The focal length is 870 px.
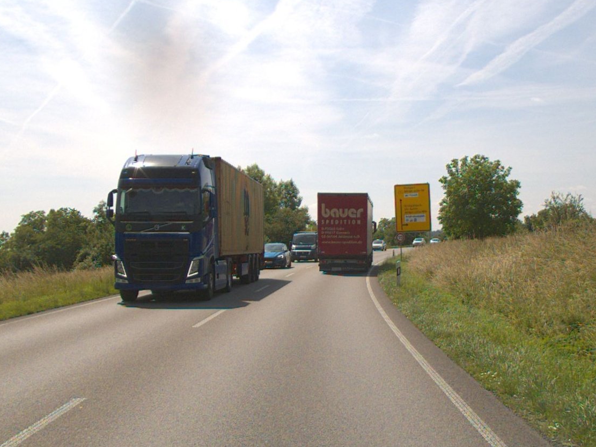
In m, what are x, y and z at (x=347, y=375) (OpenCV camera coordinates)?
(0.59, 1.72, 10.26)

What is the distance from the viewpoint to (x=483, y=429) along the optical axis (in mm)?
7167

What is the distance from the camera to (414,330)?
15.6 meters

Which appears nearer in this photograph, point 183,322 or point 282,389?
point 282,389

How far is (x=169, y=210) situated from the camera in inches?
945

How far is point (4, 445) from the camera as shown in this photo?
6572 mm

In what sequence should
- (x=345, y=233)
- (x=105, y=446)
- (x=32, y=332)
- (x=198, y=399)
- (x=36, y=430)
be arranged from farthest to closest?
(x=345, y=233) → (x=32, y=332) → (x=198, y=399) → (x=36, y=430) → (x=105, y=446)

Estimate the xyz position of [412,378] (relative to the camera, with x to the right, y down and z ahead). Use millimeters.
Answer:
(1330, 1715, 9975)

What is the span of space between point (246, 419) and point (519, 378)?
11.0ft

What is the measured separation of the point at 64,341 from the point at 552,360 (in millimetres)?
7628

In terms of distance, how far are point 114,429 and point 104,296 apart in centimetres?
1921

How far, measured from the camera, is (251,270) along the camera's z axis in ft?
112

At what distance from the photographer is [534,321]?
16.0 m

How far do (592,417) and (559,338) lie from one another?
5914 millimetres

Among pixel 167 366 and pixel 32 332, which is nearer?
pixel 167 366

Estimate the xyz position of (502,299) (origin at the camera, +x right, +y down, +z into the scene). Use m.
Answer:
(4.44, 1.56, 18.66)

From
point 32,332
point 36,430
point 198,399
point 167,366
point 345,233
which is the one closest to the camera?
point 36,430

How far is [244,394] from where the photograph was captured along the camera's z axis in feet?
28.9

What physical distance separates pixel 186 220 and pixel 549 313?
11.6 m

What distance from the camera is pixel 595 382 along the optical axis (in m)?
8.91

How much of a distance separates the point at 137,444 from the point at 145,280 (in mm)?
17536

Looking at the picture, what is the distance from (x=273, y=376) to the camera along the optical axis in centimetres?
1020

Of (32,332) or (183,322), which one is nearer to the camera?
(32,332)
